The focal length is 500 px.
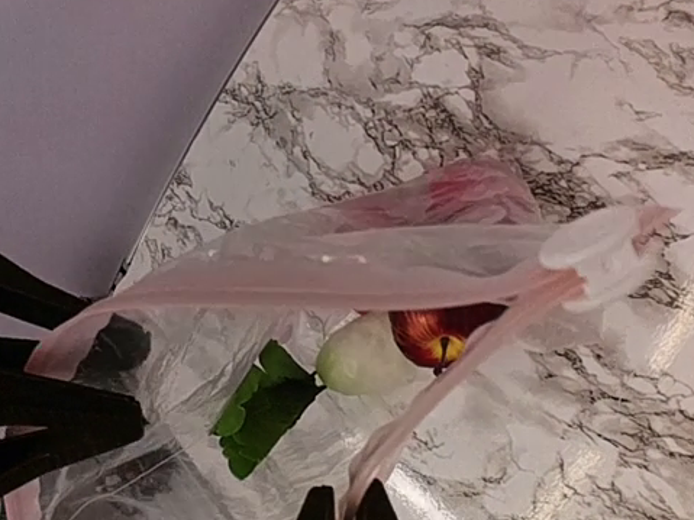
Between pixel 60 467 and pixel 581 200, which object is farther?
pixel 581 200

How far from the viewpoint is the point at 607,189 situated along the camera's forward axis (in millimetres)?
319

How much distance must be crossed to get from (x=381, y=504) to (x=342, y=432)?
1.070 ft

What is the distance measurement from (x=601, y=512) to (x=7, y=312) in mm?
345

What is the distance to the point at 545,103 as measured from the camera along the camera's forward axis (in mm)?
355

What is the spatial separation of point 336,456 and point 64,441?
0.310m

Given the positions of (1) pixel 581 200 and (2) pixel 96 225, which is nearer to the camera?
(1) pixel 581 200

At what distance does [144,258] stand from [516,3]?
0.508 m

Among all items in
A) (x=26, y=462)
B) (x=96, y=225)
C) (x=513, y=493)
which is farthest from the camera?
(x=96, y=225)

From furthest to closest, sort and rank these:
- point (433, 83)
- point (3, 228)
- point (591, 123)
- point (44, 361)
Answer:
point (3, 228), point (433, 83), point (591, 123), point (44, 361)

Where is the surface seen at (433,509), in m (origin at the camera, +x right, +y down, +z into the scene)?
(0.066, 0.186, 0.339)

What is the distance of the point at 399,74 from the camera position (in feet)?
1.434

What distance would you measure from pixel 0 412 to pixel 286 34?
53.5 centimetres

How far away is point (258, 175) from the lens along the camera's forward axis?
1.669ft

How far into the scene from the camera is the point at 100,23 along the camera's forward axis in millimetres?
478

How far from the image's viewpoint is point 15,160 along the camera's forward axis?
48.5cm

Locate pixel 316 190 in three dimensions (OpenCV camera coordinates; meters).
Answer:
(-0.028, -0.064, 0.460)

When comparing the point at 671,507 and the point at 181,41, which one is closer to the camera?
the point at 671,507

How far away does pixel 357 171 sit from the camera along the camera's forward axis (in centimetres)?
44.1

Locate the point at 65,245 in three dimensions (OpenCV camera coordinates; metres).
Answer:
(-0.366, -0.018, 0.582)

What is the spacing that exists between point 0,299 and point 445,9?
437 millimetres

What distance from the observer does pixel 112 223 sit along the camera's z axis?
2.018 ft

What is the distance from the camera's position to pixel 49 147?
0.508m
